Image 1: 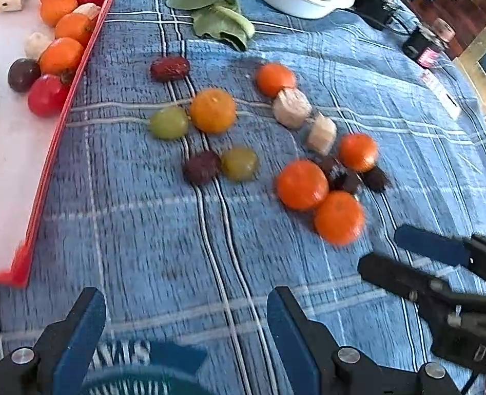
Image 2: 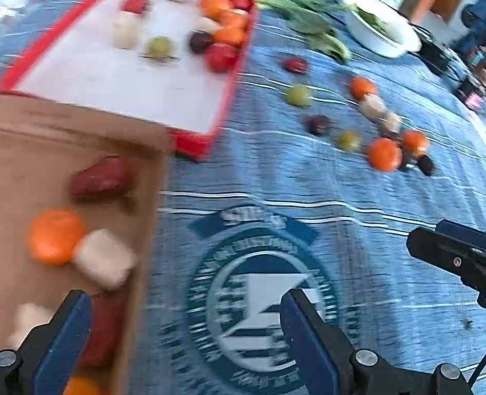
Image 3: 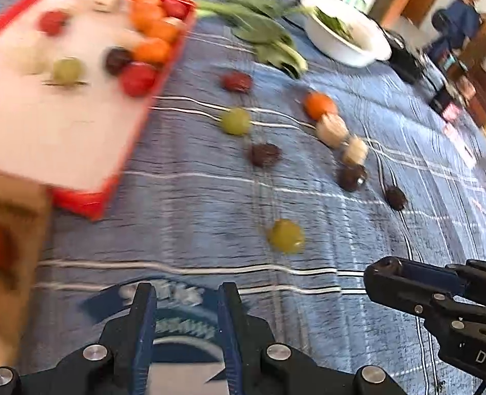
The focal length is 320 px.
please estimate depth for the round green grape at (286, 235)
21.7 centimetres

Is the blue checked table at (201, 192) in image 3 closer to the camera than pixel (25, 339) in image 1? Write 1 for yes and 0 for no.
0

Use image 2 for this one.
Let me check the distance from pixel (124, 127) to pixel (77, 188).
5.6 centimetres

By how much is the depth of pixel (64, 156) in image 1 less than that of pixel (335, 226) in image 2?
7.4 centimetres

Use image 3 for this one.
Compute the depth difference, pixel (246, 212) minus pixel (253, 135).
-4.3 centimetres

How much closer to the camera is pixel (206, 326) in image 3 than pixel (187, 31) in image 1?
9.8 centimetres

